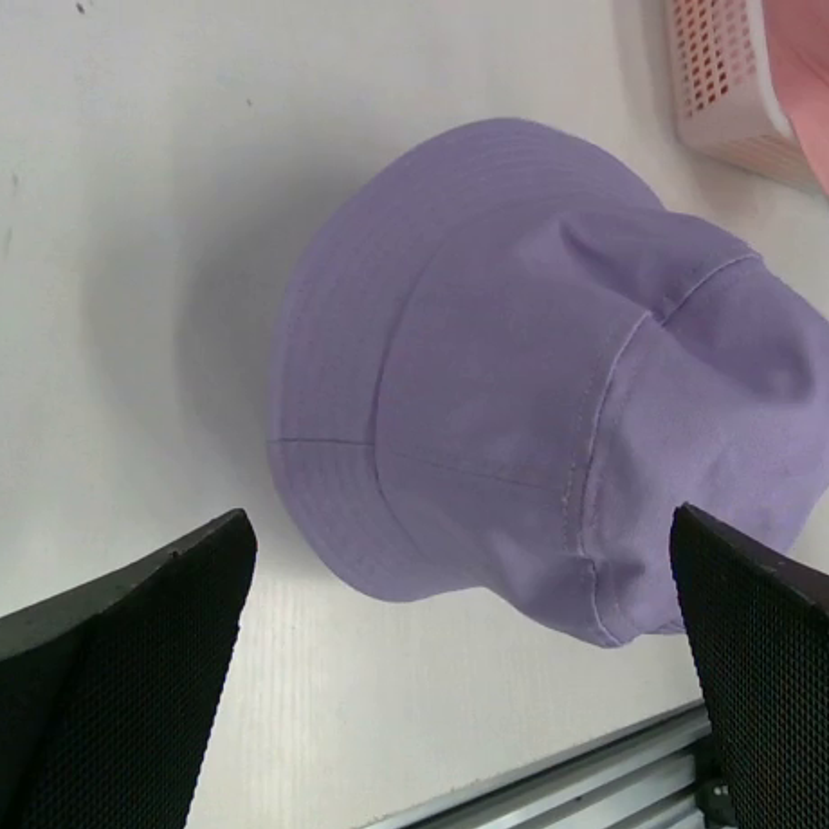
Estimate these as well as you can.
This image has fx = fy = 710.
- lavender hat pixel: [552, 379]
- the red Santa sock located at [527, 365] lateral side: no red Santa sock in this image
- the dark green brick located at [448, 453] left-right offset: no dark green brick visible
